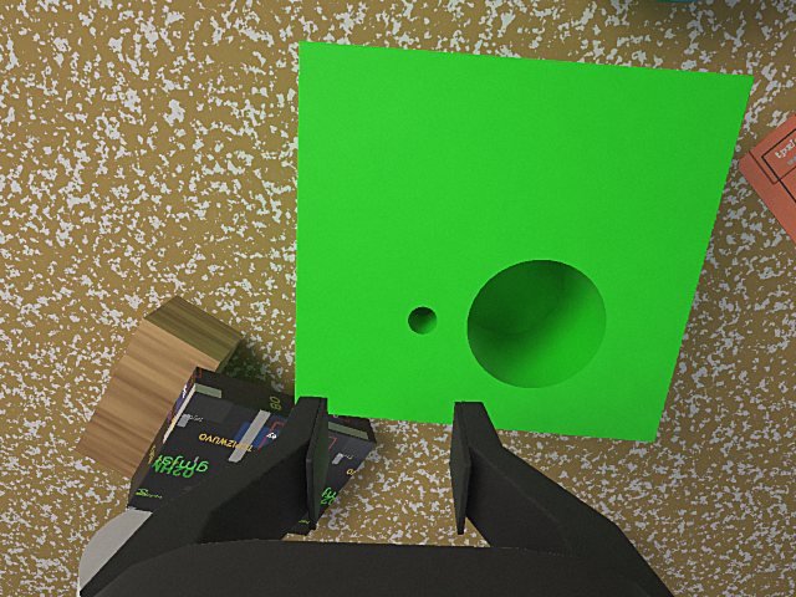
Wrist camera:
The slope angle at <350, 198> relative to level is 0°.
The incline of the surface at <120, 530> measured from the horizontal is 90°.
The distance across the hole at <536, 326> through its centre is 4 centimeters.
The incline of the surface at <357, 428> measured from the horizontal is 90°.
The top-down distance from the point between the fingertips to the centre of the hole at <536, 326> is 4 centimeters.
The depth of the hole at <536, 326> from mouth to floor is 5 centimeters.
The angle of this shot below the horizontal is 72°.
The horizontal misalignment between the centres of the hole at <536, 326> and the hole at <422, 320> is 3 centimeters.
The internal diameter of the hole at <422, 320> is 1 centimeter.
